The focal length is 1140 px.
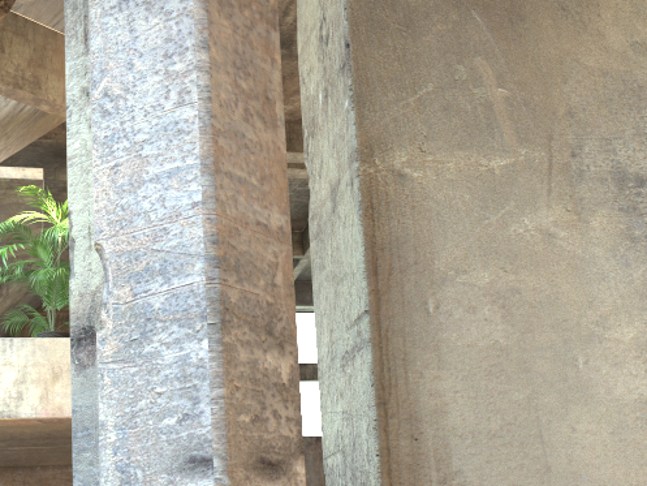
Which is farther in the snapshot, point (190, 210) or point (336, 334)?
point (336, 334)

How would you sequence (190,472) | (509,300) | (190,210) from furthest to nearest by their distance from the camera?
(509,300), (190,210), (190,472)

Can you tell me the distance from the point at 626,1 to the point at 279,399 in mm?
2063

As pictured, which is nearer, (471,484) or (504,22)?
(471,484)

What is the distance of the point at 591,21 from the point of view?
374 cm

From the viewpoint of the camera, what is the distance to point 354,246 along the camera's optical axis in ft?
11.1

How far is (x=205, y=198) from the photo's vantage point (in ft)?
7.96

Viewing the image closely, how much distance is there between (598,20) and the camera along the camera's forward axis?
3752 mm

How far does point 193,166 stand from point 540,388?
1364 millimetres

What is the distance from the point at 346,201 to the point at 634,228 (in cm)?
91

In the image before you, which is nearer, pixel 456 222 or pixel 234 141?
pixel 234 141

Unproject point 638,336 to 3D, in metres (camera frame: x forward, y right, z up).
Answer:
(3.42, 0.96, -0.28)

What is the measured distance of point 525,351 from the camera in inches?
131

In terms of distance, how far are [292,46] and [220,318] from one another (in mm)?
14708

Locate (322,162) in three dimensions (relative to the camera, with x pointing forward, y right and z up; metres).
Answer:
(3.78, 0.00, 0.26)

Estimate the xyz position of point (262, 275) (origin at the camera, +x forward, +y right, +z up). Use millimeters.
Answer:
(2523, -131, -73)

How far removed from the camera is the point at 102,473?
2396 mm

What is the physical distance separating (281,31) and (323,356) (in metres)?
13.1

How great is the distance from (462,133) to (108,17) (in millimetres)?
1223

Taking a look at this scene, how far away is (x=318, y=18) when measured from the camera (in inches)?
152

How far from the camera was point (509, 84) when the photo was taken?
3.59 meters

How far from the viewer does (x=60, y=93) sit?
9.78m

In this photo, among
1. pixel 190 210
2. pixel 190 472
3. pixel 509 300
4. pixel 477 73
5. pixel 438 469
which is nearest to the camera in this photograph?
pixel 190 472
